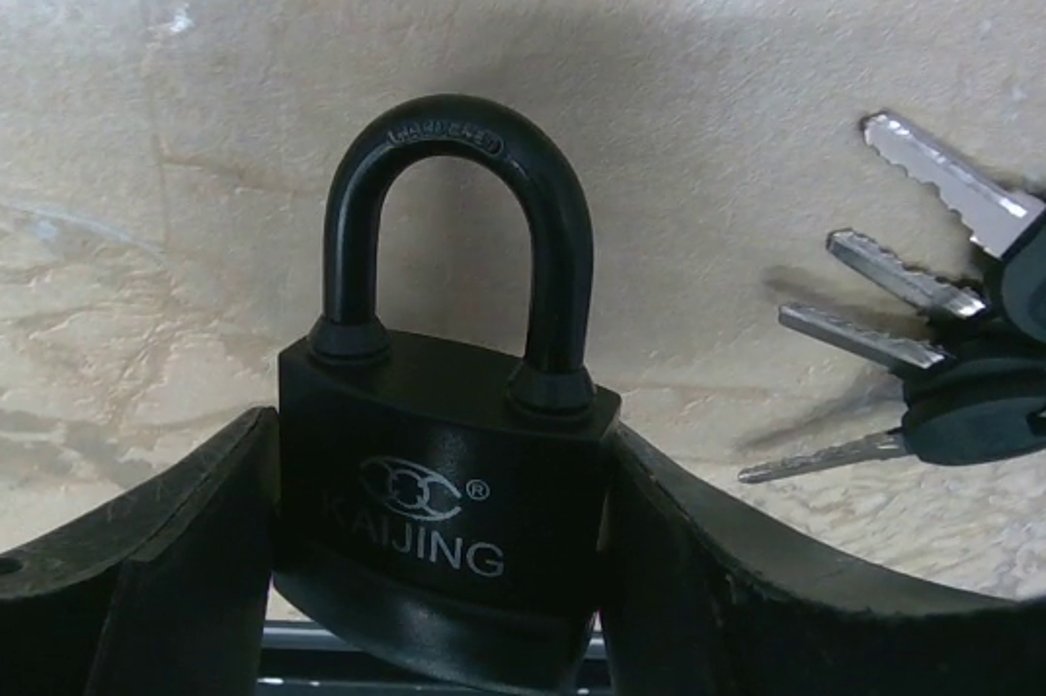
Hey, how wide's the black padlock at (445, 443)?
About 5.3 centimetres.
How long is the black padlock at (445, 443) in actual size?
About 8.5 centimetres.
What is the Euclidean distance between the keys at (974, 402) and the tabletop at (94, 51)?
roughly 16.7 centimetres
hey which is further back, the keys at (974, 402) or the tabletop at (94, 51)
The keys, I'd say.
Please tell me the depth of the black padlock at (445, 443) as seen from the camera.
10.9 centimetres, roughly.
